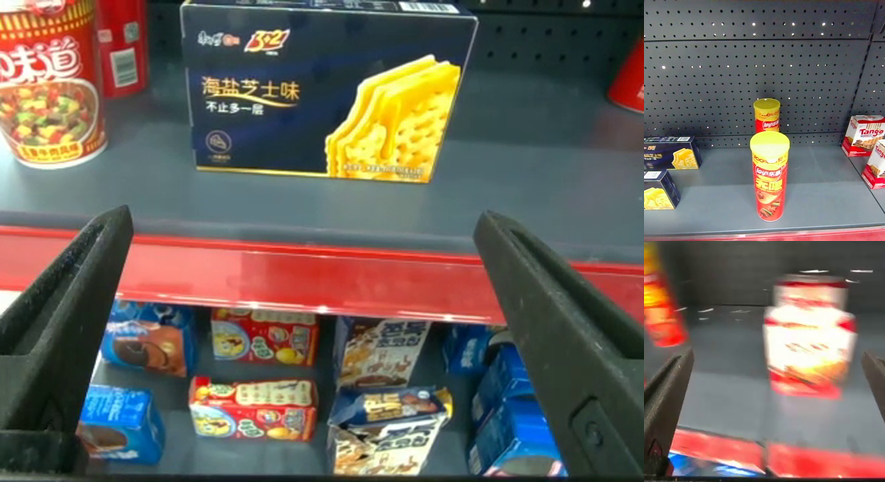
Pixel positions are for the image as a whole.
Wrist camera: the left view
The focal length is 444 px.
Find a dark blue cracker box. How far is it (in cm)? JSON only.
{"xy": [327, 91], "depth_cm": 24.7}
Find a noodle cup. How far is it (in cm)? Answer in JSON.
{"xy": [32, 81], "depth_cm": 25.1}
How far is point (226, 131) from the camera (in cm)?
27.1
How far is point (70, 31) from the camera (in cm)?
24.4
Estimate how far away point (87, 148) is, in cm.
29.4
